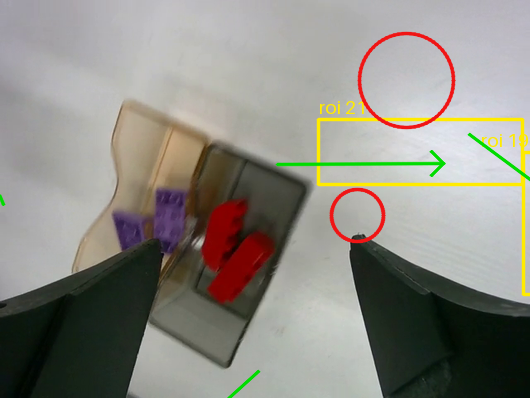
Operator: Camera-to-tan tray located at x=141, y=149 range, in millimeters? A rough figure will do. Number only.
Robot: 320
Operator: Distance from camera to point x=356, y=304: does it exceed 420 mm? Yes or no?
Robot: no
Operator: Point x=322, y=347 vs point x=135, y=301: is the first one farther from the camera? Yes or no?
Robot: yes
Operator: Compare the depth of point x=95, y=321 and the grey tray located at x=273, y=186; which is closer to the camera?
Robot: point x=95, y=321
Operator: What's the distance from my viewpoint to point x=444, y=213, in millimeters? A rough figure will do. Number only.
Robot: 260
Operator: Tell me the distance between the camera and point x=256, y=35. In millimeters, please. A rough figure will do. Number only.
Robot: 279
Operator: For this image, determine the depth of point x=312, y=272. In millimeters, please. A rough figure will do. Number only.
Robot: 292
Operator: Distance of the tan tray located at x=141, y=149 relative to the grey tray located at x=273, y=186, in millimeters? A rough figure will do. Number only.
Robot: 138
